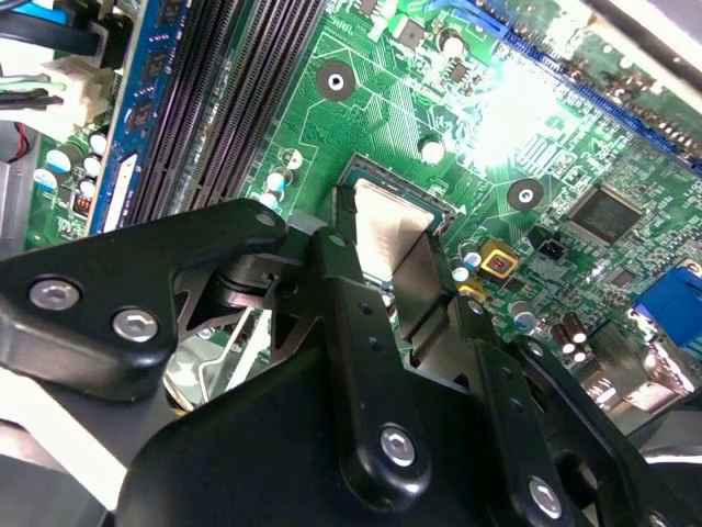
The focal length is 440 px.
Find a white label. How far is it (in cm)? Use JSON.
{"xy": [127, 165], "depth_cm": 13.0}
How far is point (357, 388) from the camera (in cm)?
7.0
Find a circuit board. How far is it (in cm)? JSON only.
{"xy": [510, 125], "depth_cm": 14.0}
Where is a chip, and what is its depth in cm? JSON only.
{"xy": [603, 216], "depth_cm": 15.4}
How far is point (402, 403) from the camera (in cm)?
7.2
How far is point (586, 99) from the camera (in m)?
0.133
